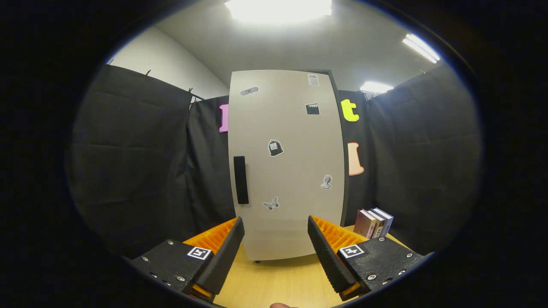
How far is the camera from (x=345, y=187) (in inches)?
13.29

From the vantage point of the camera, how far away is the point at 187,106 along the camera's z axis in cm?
106.0

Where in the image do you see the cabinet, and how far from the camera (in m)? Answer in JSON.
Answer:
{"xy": [286, 166], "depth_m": 0.315}

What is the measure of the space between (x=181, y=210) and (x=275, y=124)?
1.042 meters

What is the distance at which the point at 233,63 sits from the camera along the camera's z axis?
170.6cm

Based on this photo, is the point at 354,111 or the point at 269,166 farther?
the point at 354,111

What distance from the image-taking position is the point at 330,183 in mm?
331

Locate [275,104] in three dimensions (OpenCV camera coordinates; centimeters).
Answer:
(-0.7, -15.0, 31.3)

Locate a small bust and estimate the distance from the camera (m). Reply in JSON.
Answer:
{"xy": [326, 182], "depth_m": 0.330}

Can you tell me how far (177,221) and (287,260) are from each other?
83.5cm

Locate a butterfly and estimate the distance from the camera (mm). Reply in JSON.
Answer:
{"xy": [271, 204], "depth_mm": 307}

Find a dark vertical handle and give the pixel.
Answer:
(240, 179)

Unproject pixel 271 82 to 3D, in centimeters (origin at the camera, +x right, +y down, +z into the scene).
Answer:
(-1.5, -22.7, 31.1)

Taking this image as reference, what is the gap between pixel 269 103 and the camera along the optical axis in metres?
0.311

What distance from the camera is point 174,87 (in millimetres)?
883

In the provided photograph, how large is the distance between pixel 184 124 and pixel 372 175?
1714mm

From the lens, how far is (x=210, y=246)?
0.081 metres

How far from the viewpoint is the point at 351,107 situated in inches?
43.05

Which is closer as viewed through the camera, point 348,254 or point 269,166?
point 348,254

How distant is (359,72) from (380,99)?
57.14 inches

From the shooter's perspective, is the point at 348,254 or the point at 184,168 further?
the point at 184,168
